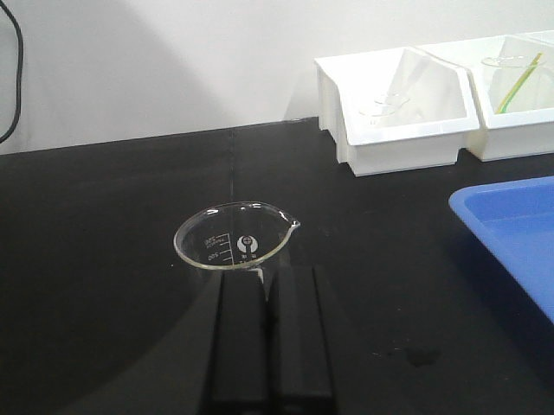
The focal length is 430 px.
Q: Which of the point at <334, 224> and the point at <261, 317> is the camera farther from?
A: the point at <334, 224>
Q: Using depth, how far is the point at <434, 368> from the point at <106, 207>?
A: 0.422 m
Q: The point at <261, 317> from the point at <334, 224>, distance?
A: 0.375 m
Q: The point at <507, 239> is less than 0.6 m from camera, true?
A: yes
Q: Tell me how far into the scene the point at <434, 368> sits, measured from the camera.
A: 0.292 m
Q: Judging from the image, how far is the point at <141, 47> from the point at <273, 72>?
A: 0.223 m
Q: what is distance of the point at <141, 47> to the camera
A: 0.709 m
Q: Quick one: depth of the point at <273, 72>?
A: 0.741 m
